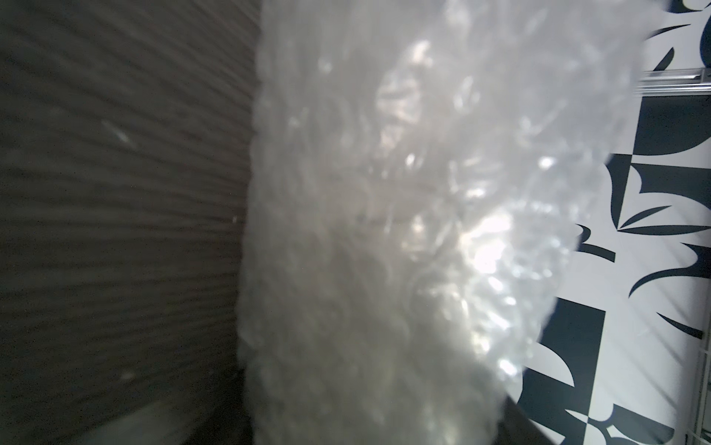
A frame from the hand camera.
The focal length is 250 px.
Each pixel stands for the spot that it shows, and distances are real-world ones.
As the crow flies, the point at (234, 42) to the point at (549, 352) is 69.5 cm.
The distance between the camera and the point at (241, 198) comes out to 6.8 cm.
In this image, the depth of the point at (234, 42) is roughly 5.7 cm.
